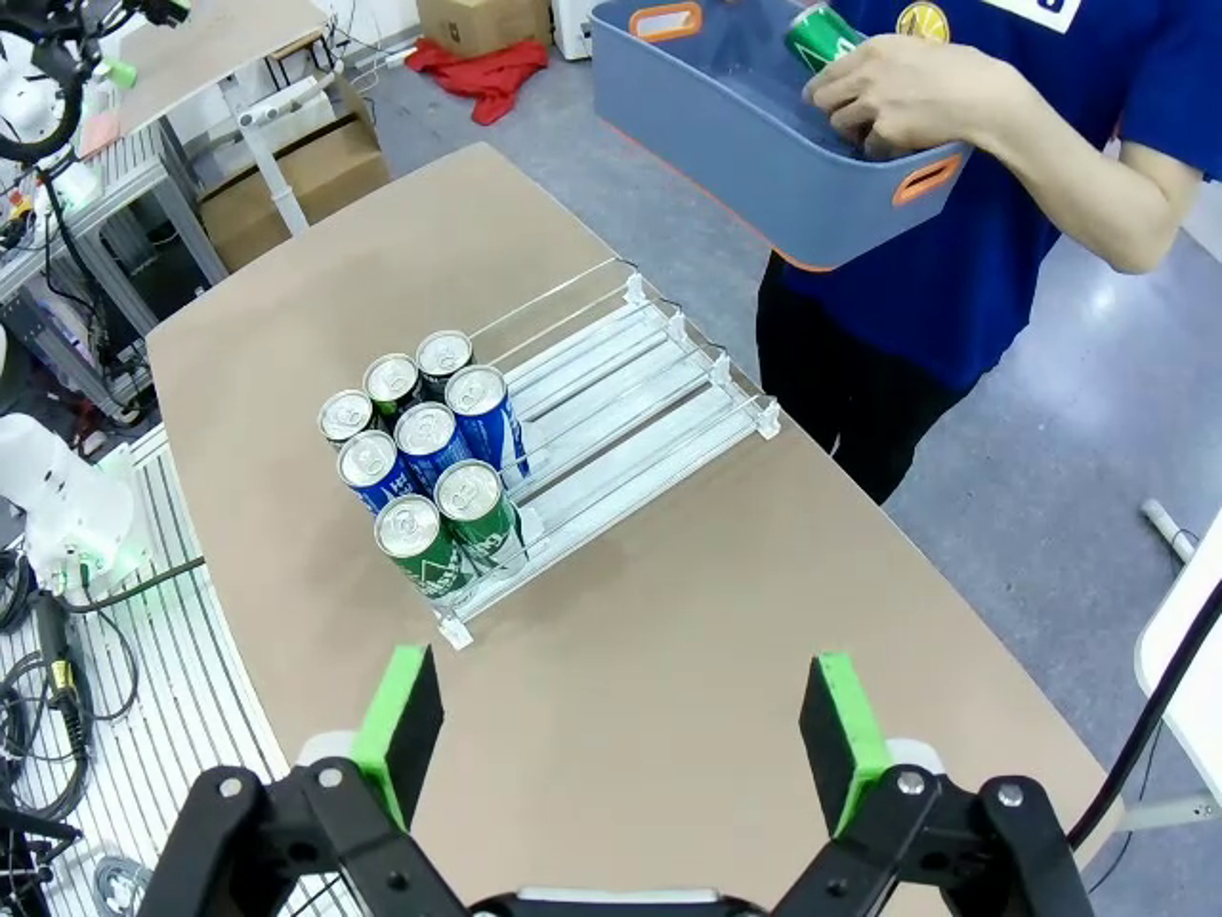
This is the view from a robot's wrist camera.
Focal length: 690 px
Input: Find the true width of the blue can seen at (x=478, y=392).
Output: Around 4.5cm.
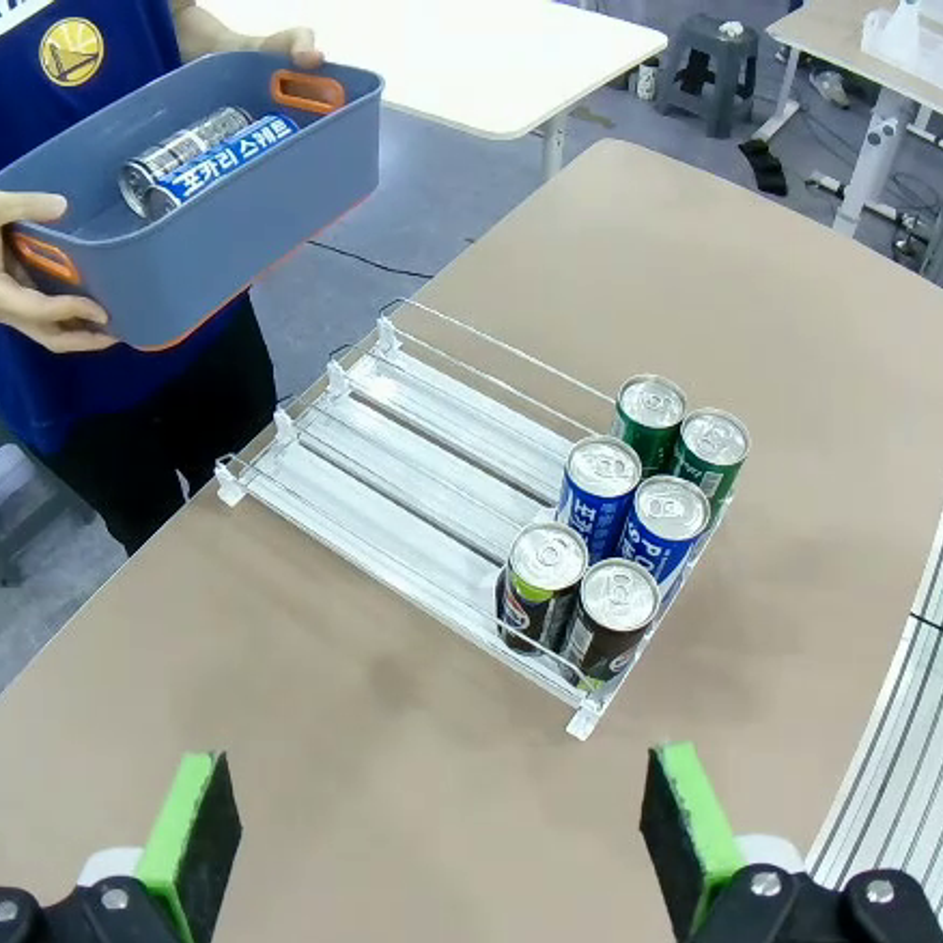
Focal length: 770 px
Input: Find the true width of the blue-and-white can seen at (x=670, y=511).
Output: Around 4.5cm.
